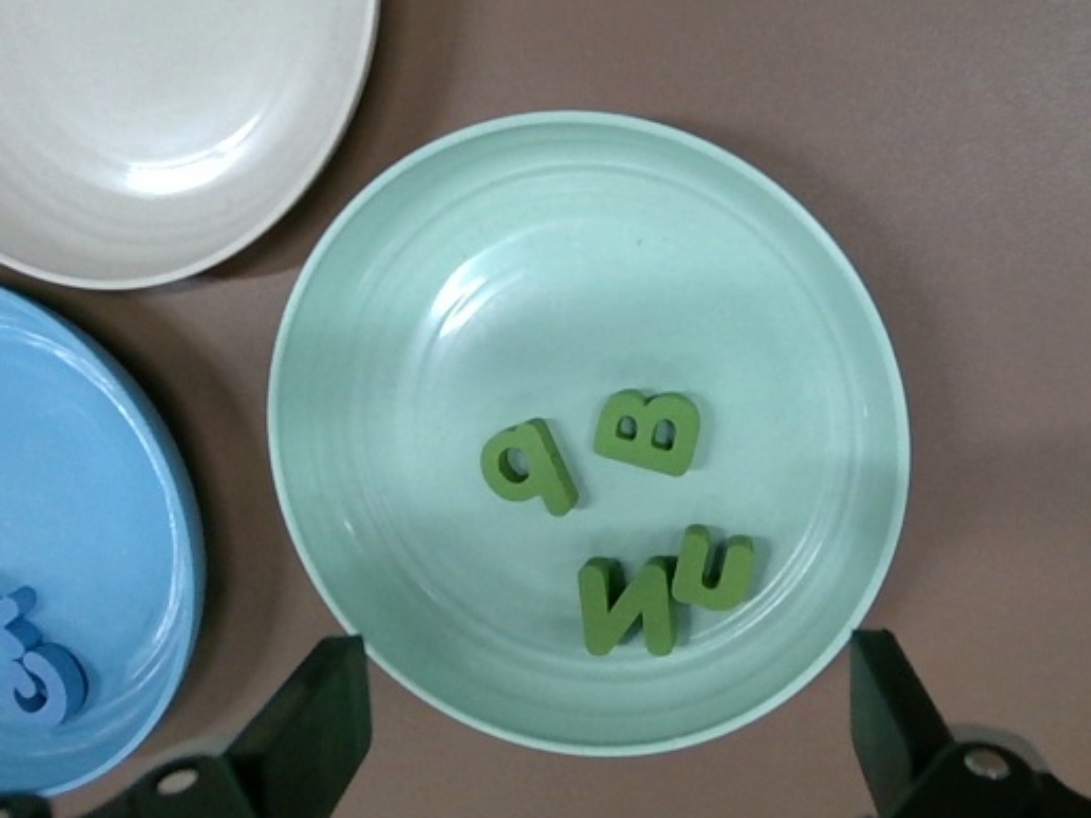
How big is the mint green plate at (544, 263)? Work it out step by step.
Actual span ≈ 19.5 cm
Edge pixels: (587, 115), (587, 753)
Span in the image = 753 - 115 = 638 px
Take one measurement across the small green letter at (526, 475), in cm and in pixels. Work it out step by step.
Actual span ≈ 2.4 cm
Edge pixels: (495, 490), (562, 459)
Span in the image = √((562 - 495)² + (490 - 459)²) = 74 px
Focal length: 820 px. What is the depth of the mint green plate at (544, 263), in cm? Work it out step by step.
Depth = focal length × actual span / span in the image = 820 × 19.5 / 638 = 25.1 cm
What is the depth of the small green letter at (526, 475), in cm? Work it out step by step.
Depth = focal length × actual span / span in the image = 820 × 2.4 / 74 = 26.6 cm
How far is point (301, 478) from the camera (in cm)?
26.4
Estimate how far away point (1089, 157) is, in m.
0.234
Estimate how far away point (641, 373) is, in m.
0.259
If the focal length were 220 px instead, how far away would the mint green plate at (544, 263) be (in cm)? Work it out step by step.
Depth = focal length × actual span / span in the image = 220 × 19.5 / 638 = 6.7 cm
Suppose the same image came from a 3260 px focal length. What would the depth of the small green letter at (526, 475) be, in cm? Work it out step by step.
Depth = focal length × actual span / span in the image = 3260 × 2.4 / 74 = 105.7 cm
